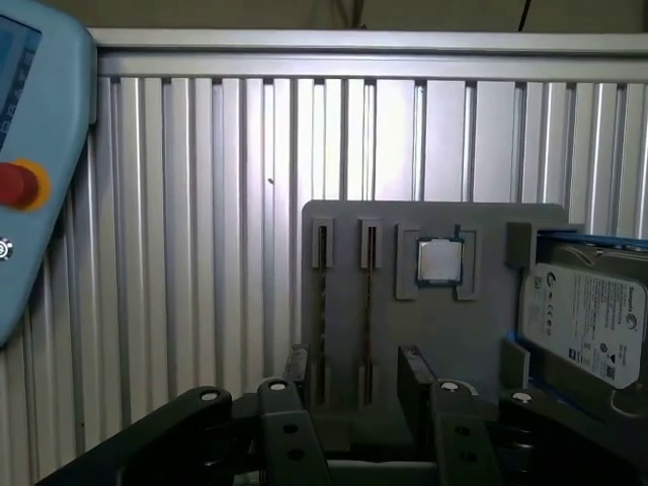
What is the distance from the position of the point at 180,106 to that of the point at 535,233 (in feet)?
0.915

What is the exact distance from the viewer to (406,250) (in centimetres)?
30.5

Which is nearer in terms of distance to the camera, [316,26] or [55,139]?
[55,139]

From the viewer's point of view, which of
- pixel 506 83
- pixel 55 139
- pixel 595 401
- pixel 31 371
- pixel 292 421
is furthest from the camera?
pixel 31 371

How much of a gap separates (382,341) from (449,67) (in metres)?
0.221

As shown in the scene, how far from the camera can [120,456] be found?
0.262 ft

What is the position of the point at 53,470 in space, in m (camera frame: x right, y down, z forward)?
(-0.230, 0.189, 0.335)

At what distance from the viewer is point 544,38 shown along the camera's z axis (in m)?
0.304

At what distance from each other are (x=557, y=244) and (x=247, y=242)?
0.223 metres

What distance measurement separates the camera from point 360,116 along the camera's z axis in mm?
311

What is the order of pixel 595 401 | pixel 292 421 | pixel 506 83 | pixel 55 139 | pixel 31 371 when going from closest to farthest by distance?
1. pixel 292 421
2. pixel 595 401
3. pixel 55 139
4. pixel 506 83
5. pixel 31 371

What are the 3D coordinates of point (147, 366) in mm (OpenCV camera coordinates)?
(-146, 98, 328)

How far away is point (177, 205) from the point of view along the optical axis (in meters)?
0.317

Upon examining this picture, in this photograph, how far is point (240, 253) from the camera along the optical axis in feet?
1.050

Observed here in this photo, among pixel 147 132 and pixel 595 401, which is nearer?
pixel 595 401

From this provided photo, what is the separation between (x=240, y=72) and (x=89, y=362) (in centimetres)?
26.5

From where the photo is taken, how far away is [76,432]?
33.4 cm

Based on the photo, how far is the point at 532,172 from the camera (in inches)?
12.40

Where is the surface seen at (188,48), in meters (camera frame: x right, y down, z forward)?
(-0.104, -0.153, 0.304)

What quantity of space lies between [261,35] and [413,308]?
0.241 meters

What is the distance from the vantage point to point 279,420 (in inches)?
3.70

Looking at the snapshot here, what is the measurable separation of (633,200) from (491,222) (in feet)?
0.391

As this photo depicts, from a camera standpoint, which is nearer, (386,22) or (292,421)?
(292,421)
